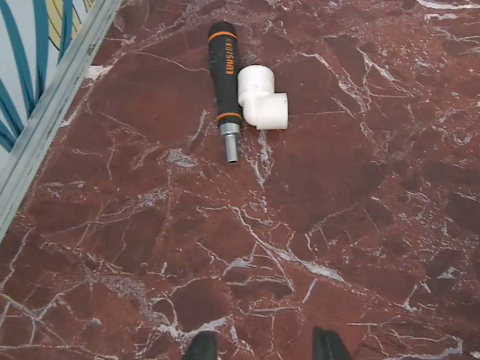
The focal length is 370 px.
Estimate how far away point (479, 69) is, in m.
0.408
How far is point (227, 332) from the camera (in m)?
0.302
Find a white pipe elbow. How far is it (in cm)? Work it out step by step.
Location: (265, 107)
Edges: (261, 66), (264, 129)
Apparent span = √((264 − 261)² + (129 − 66)²) = 63 px
True span ≈ 6.1 cm
Depth = focal length × true span ÷ apparent span = 370 × 6.1 ÷ 63 = 35.8 cm
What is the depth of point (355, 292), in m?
0.312
